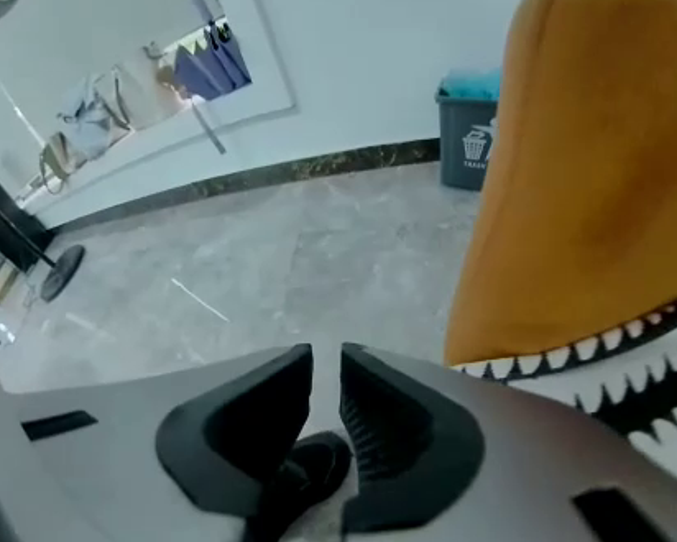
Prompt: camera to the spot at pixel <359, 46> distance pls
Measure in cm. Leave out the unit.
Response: 64

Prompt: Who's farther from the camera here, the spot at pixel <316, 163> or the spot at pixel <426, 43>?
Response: spot at pixel <316, 163>

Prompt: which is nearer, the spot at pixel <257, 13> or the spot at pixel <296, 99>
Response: spot at pixel <257, 13>

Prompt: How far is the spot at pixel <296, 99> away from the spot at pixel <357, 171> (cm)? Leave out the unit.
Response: 42

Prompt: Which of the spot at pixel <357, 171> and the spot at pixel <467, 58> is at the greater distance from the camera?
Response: spot at pixel <357, 171>

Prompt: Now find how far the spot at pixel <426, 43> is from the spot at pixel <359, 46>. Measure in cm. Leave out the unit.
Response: 25

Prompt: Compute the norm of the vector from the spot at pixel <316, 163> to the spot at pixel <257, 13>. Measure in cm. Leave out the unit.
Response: 66

